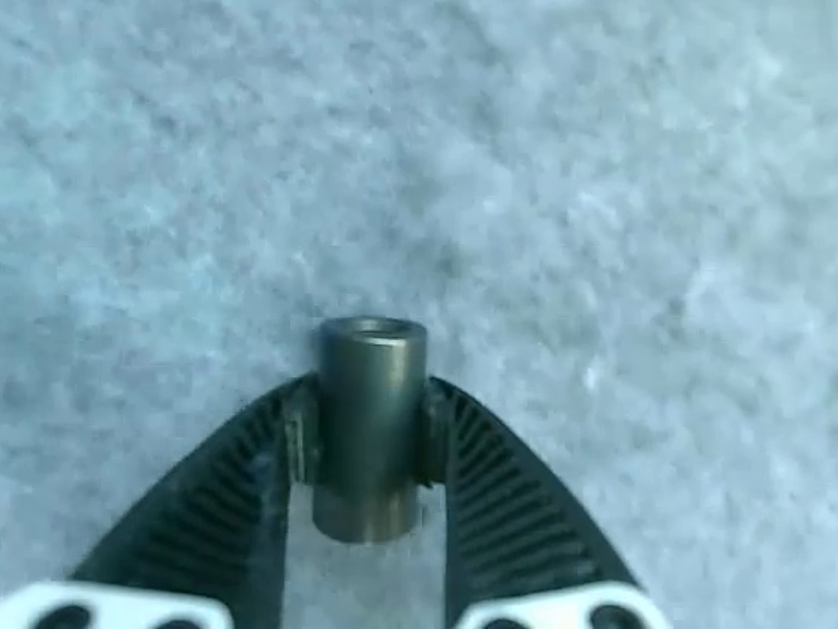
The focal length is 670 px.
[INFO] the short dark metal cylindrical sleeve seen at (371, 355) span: 3.8 centimetres
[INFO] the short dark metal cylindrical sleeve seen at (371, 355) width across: 1.6 centimetres
